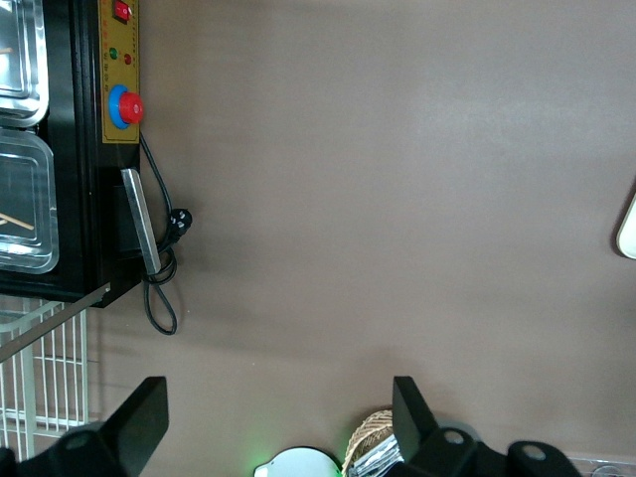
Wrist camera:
**Question:** depth of point x=428, y=320
A. 22.8 centimeters
B. 13.7 centimeters
C. 38.0 centimeters
D. 63.1 centimeters
**Answer:** D

**Question:** Need depth of point x=545, y=345 from the camera.
A. 659.2 centimeters
B. 138.2 centimeters
C. 301.9 centimeters
D. 63.3 centimeters
**Answer:** D

**Question:** Determine the distance from point x=428, y=320 to point x=162, y=95.
A. 29.4 centimeters
B. 54.0 centimeters
C. 99.1 centimeters
D. 182.1 centimeters
**Answer:** B

**Question:** Estimate how far from the lens point x=396, y=89 is.
A. 211.0 centimeters
B. 54.9 centimeters
C. 107.6 centimeters
D. 28.0 centimeters
**Answer:** B

**Question:** Looking at this photo, what's the depth of point x=207, y=397?
A. 138.1 centimeters
B. 69.1 centimeters
**Answer:** B

**Question:** Say how far point x=197, y=70 is from point x=396, y=89.
A. 28.8 centimeters
B. 42.7 centimeters
C. 19.4 centimeters
**Answer:** A

